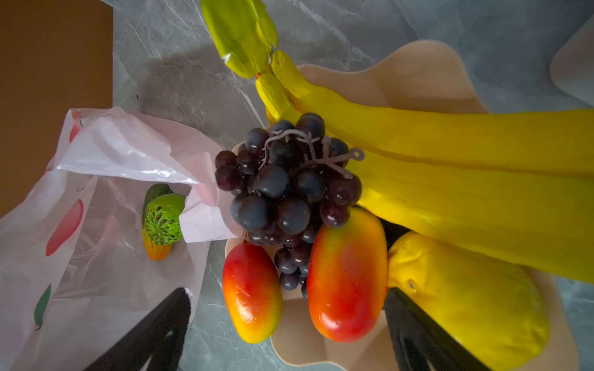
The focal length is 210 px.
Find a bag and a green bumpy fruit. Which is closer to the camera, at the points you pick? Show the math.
Bag: pixel (83, 282), depth ≈ 37.7 cm
Green bumpy fruit: pixel (165, 207), depth ≈ 30.2 cm
Depths: 30.2 < 37.7
Closer to the camera: green bumpy fruit
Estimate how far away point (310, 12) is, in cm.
23.6
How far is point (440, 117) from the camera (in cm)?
12.1
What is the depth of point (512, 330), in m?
0.095
